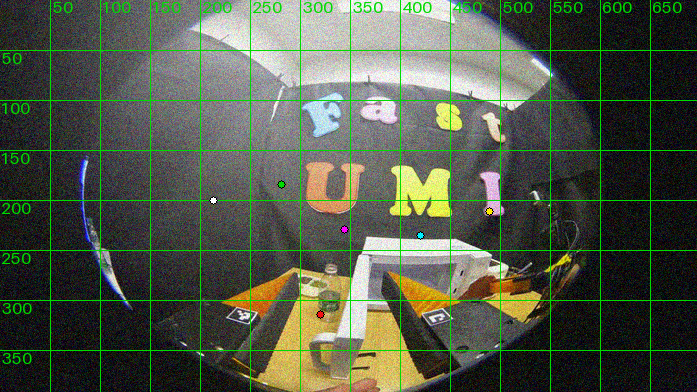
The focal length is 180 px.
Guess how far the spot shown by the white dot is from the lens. Roughly 58.8 centimetres.
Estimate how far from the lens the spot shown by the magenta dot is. Depth: 83.7 centimetres.
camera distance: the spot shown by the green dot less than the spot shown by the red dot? nope
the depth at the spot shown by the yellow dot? I'd say 71.9 centimetres.
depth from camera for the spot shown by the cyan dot The depth is 80.3 centimetres.
